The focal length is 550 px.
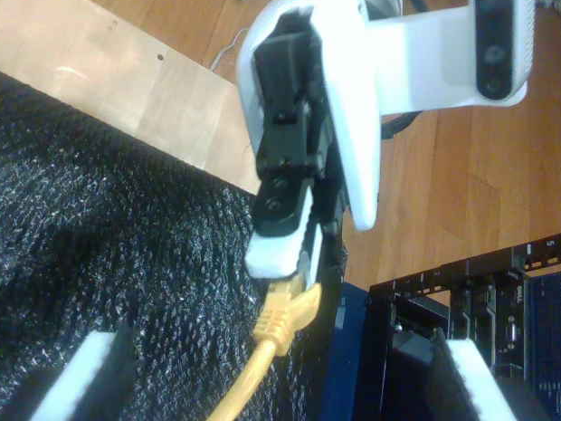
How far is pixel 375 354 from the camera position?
2.125ft

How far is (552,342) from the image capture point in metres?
0.457

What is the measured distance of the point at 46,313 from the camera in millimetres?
438

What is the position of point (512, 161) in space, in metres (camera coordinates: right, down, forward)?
(1.053, -0.222, 2.510)

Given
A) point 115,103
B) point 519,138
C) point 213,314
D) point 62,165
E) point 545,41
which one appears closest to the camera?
point 62,165

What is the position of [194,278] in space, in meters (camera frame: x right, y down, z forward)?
(-0.080, 0.064, 0.517)

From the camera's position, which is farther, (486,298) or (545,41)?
(545,41)

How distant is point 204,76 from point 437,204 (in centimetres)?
158.7

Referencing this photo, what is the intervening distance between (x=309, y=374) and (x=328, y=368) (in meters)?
0.026

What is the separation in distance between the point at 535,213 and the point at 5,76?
246.7 cm

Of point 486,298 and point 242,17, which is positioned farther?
point 242,17

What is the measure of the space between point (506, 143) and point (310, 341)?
2.228 m

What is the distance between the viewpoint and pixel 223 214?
550 millimetres

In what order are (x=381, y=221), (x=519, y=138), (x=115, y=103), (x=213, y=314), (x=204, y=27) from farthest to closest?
1. (x=519, y=138)
2. (x=381, y=221)
3. (x=204, y=27)
4. (x=115, y=103)
5. (x=213, y=314)

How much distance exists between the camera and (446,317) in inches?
27.20

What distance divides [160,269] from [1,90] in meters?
0.199

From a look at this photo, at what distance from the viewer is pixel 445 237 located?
210.7 centimetres

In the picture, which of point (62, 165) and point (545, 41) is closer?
point (62, 165)

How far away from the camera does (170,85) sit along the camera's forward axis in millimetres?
681

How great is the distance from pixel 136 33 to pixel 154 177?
25.4 centimetres

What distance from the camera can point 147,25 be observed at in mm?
1646

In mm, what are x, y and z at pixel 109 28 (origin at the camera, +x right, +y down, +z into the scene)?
(-204, -217, 664)

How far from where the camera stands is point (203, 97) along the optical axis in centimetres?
70.0
